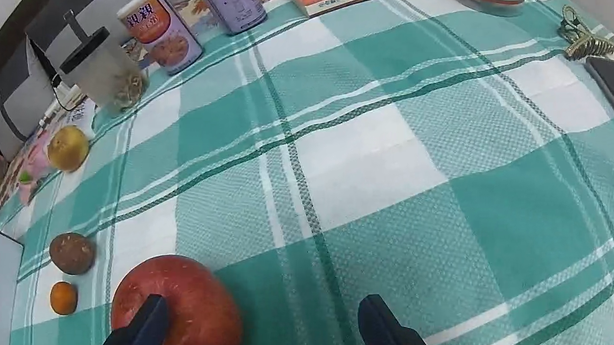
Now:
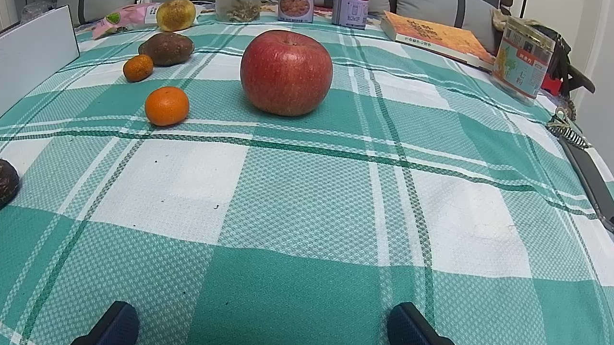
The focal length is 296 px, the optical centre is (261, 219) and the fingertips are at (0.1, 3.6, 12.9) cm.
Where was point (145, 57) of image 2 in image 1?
[60, 287]
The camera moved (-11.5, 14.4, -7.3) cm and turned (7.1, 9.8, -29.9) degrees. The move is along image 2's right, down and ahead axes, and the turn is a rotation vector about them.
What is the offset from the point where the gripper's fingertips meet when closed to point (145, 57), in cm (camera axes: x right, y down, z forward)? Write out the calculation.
In image 1: (60, 287)
Lens distortion: too large to triangulate
Estimated depth ≈ 25.3 cm
Right of the camera ≈ -11.9 cm
Down from the camera ≈ -16.6 cm
From the fingertips = (right, down, depth) − fingertips = (-11.9, -16.6, 25.3) − (0.1, 3.6, 12.9) = (-12.0, -20.2, 12.4) cm
Would closing now pinch that exact spot? no
